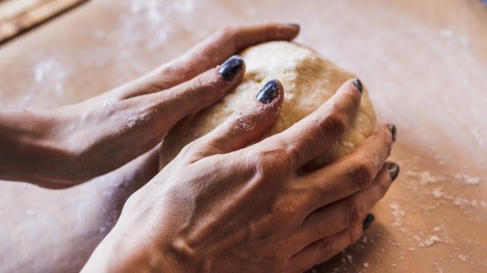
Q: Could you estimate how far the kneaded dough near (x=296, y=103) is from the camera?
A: 508 millimeters
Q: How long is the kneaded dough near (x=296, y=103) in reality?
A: 160 millimeters
